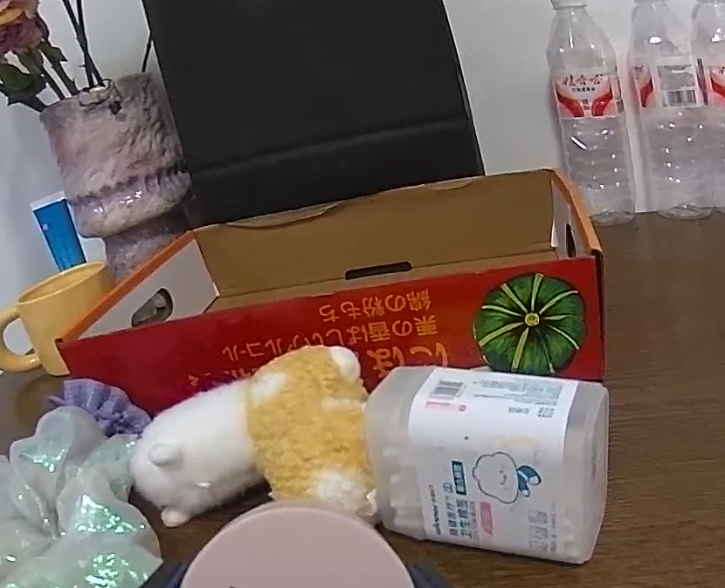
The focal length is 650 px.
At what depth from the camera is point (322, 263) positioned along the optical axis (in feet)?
1.885

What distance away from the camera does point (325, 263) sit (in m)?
0.575

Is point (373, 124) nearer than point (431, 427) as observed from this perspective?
No

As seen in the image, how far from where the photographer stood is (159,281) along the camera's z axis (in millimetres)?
515

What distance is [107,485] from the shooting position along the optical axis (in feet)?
0.854

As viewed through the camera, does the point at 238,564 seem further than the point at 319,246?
No

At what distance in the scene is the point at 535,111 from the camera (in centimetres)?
61.1

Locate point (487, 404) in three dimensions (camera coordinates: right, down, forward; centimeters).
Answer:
(4.2, 3.6, 21.2)

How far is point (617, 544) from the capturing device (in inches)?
8.69

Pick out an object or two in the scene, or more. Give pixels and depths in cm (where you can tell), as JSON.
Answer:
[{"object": "open red cardboard box", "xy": [385, 325], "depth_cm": 33.9}, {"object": "clear cotton swab box", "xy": [489, 460]}]

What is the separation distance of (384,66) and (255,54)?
110mm

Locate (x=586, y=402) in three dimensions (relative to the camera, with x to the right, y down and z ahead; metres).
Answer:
(0.074, 0.033, 0.204)

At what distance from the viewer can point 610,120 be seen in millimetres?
545

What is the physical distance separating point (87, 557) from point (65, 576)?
1.2 cm

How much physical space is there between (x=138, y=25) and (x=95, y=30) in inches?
2.23

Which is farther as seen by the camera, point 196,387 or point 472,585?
point 196,387

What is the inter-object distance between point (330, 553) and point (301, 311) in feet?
0.787

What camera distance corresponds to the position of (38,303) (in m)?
0.509
